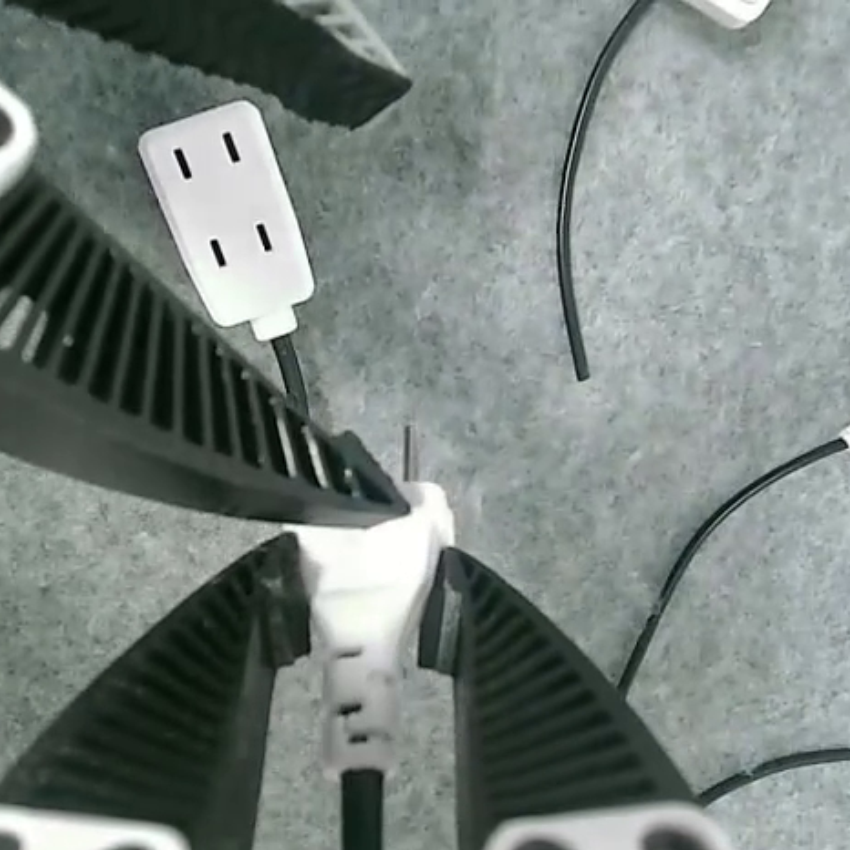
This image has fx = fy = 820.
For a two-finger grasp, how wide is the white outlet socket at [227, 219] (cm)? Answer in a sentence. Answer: The real-world width of the white outlet socket at [227, 219] is close to 3.0 centimetres.
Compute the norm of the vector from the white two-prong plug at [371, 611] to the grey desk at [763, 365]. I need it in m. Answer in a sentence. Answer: Measured in 3D, the distance from the white two-prong plug at [371, 611] to the grey desk at [763, 365] is 0.193 metres.
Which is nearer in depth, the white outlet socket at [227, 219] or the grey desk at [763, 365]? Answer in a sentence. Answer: Checking the white outlet socket at [227, 219] against the grey desk at [763, 365], the one with less depth is the white outlet socket.
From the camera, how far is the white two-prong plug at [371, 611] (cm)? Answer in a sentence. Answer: The distance from the camera to the white two-prong plug at [371, 611] is 11.7 centimetres.
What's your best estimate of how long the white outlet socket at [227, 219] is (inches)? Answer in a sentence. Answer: The span of the white outlet socket at [227, 219] along its longest direction is 2.2 inches.
